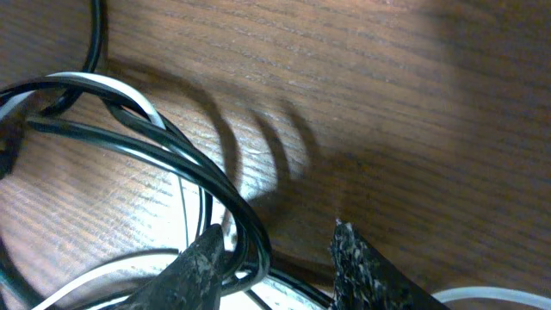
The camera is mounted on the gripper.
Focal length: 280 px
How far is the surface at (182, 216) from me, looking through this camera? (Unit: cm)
~11 centimeters.
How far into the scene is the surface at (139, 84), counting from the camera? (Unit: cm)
~11 centimeters.
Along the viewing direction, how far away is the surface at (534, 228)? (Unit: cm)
~9 centimeters.
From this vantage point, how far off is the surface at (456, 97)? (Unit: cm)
~9 centimeters.
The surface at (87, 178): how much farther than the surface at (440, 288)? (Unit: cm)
~3 centimeters.
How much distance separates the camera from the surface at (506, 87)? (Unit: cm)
~9 centimeters.
